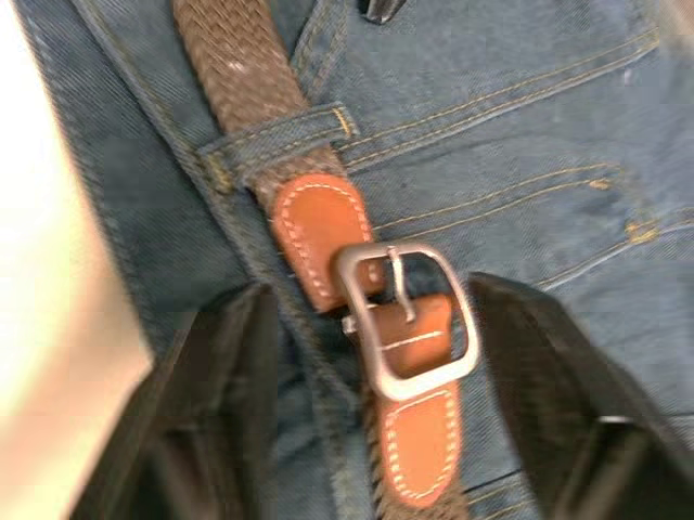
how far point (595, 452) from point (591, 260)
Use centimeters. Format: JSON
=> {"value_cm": 13.6}
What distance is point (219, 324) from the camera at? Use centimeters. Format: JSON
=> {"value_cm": 7.2}
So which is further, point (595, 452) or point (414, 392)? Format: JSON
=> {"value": "point (414, 392)"}
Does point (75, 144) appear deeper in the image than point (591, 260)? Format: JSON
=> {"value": false}
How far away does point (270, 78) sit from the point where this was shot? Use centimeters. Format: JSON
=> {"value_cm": 11.9}
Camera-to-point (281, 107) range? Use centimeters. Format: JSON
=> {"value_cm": 11.8}
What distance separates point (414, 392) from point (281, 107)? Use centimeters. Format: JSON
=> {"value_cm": 8.3}
